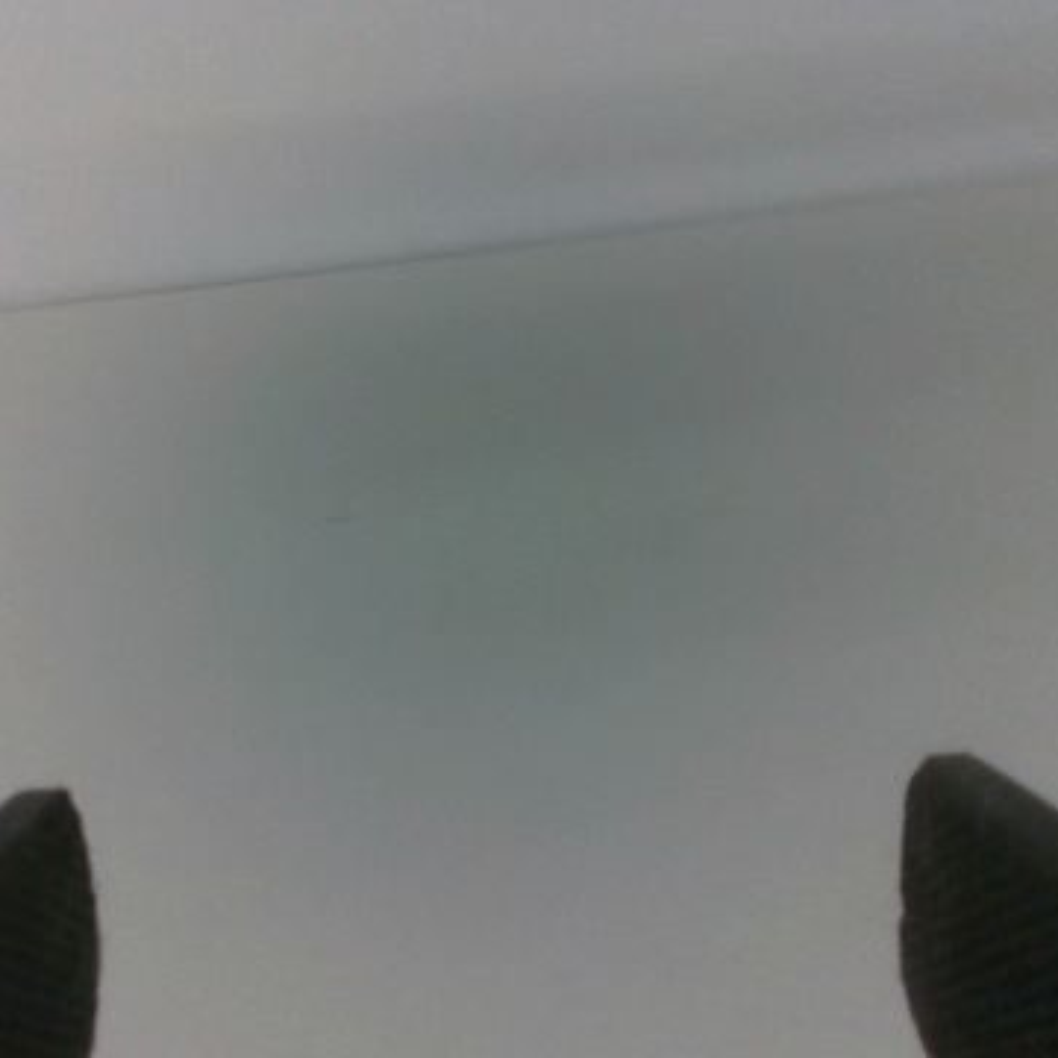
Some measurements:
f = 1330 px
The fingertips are 10.6 inches off the table.
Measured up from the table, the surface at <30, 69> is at 4.1 inches.
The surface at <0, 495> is 0.0 inches above the table.
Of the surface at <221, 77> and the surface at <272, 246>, the surface at <272, 246> is lower.
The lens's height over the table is 15.1 inches.
